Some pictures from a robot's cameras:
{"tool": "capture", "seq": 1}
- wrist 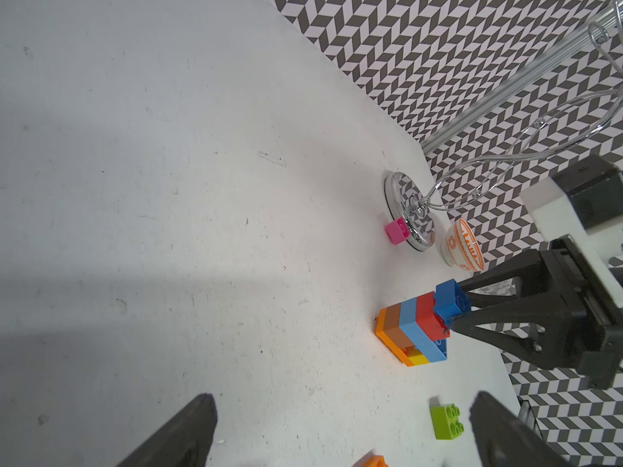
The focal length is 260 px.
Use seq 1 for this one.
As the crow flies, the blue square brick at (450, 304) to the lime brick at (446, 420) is 6 inches.
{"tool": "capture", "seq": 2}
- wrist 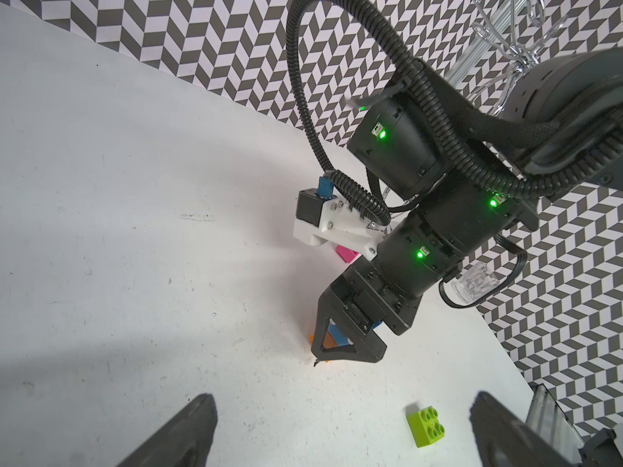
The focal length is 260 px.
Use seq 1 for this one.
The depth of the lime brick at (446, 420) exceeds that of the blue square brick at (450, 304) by 2 inches.
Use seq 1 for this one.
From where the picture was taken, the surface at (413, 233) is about 17 inches away.
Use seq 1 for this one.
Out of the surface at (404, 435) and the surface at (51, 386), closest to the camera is the surface at (51, 386).
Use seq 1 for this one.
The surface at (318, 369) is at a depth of 8 inches.
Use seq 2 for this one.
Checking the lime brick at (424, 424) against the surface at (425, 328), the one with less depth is the lime brick at (424, 424).
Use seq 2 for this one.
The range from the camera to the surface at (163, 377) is 8 inches.
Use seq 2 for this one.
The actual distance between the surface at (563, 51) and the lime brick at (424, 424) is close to 31 inches.
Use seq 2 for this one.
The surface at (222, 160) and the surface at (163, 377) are 11 inches apart.
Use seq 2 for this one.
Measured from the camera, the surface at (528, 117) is 6 inches away.
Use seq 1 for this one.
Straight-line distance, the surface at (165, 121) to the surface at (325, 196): 7 inches.
